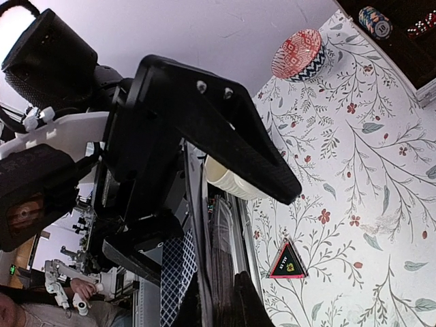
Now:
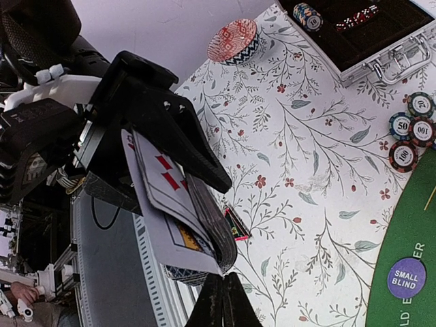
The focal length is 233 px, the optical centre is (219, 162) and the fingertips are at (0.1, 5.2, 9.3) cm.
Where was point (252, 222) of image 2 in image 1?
[310, 260]
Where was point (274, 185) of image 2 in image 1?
[338, 222]
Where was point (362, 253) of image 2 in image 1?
[422, 313]
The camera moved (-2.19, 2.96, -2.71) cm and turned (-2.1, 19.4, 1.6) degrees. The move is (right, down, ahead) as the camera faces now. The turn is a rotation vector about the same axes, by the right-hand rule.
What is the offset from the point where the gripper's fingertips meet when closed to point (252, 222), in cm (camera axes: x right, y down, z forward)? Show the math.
In image 1: (310, 260)
Lens distortion: too large to triangulate
Depth by eye ≈ 32.8 cm
Right of the camera ≈ 4.8 cm
Down from the camera ≈ 8.7 cm
From the fingertips = (right, down, depth) − fingertips = (4.8, 8.7, 32.8) − (0.1, 5.2, 9.3) = (4.7, 3.5, 23.5) cm
Would closing now pinch that exact spot? no
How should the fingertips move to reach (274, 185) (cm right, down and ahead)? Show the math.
In image 1: (338, 222)
Lens distortion: too large to triangulate
Depth by eye ≈ 32.6 cm
Right of the camera ≈ 7.9 cm
Down from the camera ≈ 3.3 cm
From the fingertips = (right, down, depth) − fingertips = (7.9, 3.3, 32.6) − (0.1, 5.2, 9.3) = (7.8, -1.9, 23.3) cm
Would closing now pinch that exact spot? no
